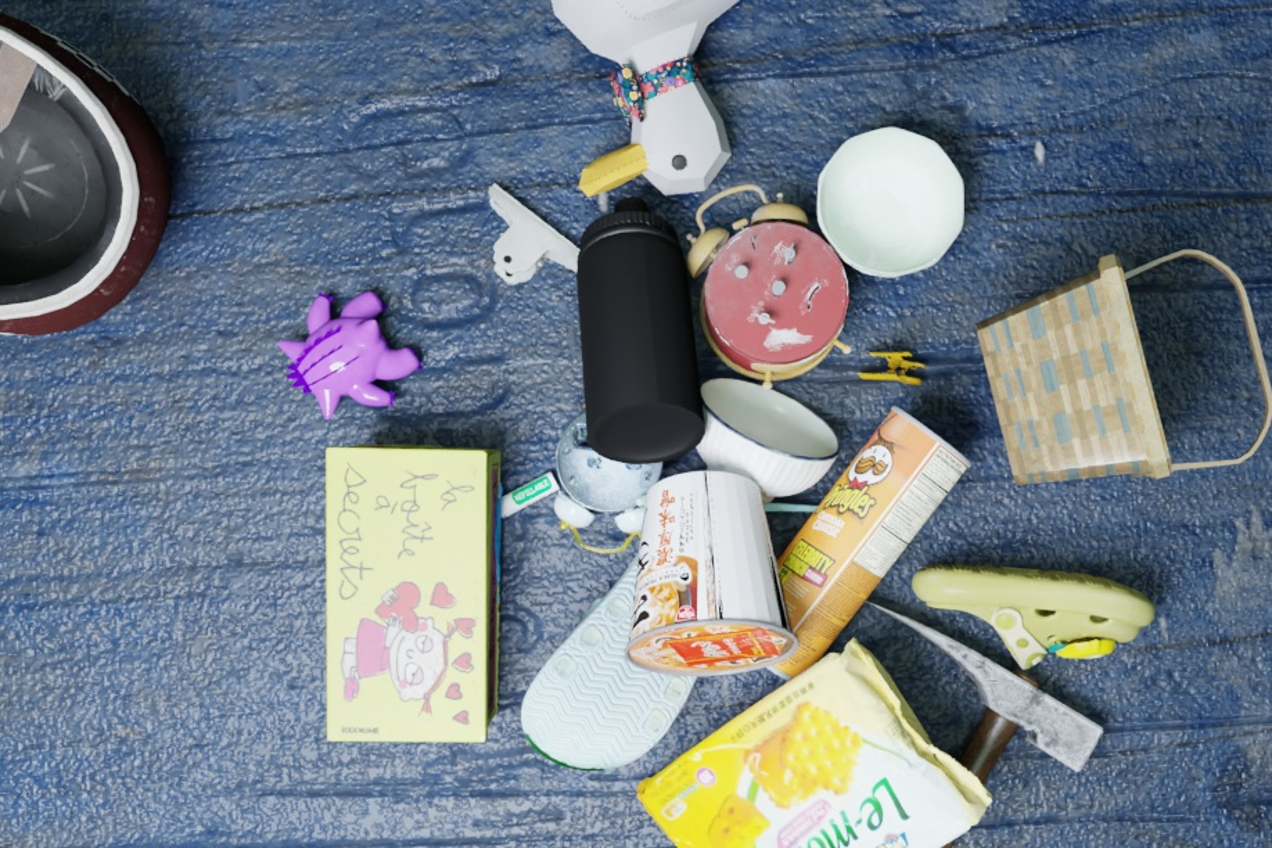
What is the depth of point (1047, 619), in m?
0.956
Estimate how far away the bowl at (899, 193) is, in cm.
101.5
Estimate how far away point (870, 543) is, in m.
0.944
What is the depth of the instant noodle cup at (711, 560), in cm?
92.3
